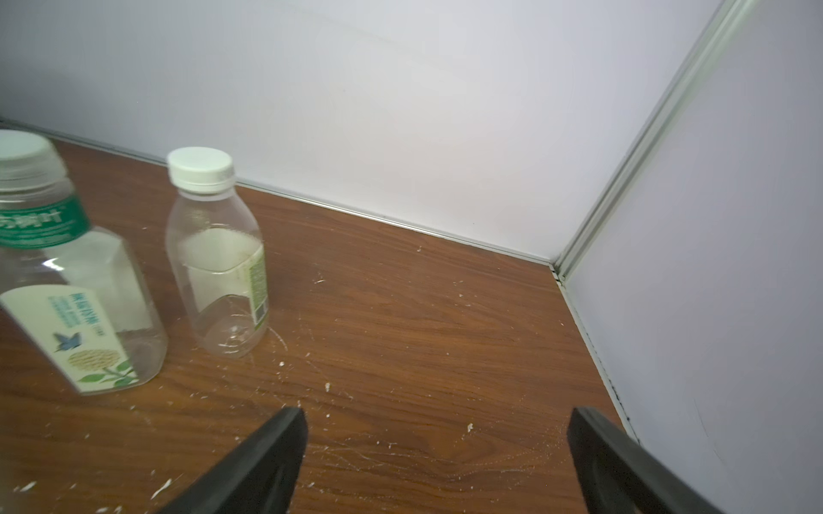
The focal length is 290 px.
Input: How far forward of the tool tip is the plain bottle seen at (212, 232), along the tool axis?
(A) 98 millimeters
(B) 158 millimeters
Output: B
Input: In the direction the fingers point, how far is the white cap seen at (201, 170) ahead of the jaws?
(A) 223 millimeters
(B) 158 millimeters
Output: B
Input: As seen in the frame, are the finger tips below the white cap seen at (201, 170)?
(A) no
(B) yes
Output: B
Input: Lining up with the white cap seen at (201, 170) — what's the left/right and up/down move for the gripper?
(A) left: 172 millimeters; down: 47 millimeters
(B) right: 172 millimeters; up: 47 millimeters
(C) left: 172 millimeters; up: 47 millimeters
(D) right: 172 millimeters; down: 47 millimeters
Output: C
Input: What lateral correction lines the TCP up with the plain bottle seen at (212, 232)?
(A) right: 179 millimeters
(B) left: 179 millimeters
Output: B
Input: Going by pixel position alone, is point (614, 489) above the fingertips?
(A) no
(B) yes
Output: A
